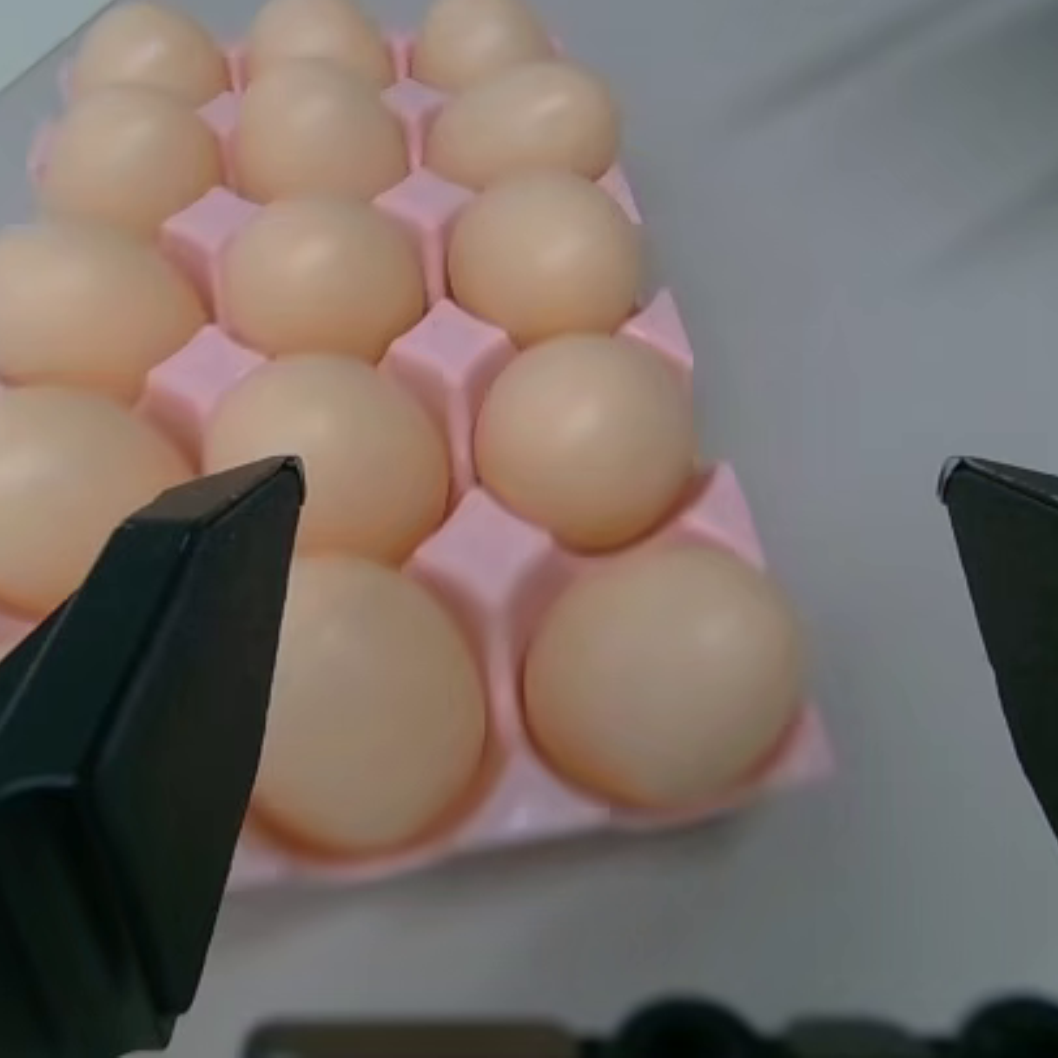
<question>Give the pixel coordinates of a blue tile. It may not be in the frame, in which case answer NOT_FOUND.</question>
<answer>NOT_FOUND</answer>
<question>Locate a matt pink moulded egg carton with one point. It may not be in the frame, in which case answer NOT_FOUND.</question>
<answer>x=452, y=360</answer>
